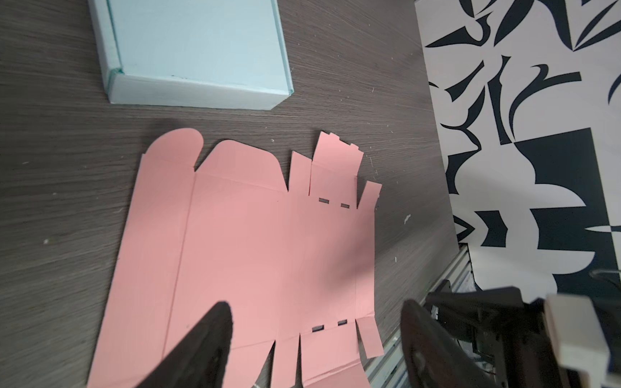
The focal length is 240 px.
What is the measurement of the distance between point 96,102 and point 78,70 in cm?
2.2

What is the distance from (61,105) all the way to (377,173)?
39.6cm

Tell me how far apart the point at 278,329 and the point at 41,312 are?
0.182 metres

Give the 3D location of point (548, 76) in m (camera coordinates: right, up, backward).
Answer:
(0.564, 0.261, -0.547)

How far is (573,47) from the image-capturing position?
51.3 cm

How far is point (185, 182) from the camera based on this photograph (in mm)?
212

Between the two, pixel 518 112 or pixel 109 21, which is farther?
pixel 518 112

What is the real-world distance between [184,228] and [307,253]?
0.145 meters

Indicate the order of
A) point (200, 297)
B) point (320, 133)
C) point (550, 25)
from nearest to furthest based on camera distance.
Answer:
point (200, 297) < point (320, 133) < point (550, 25)

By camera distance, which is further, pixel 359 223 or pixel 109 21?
pixel 359 223

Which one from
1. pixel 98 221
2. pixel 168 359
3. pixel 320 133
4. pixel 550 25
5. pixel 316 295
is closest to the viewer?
pixel 168 359

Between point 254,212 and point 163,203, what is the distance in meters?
0.084

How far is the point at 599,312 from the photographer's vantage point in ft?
0.492

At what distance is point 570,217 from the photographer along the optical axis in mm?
567

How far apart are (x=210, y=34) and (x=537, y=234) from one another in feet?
2.664

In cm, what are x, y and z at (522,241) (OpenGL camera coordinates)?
(55.9, -11.5, -63.9)

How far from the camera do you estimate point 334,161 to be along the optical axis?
1.151 ft

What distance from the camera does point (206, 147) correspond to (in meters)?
0.226

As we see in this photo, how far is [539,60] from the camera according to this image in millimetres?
554

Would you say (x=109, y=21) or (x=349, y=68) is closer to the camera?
(x=109, y=21)

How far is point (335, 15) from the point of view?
0.387 metres

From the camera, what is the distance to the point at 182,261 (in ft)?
0.676

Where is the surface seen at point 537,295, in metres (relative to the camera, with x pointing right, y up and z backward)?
(0.587, -0.245, -0.635)
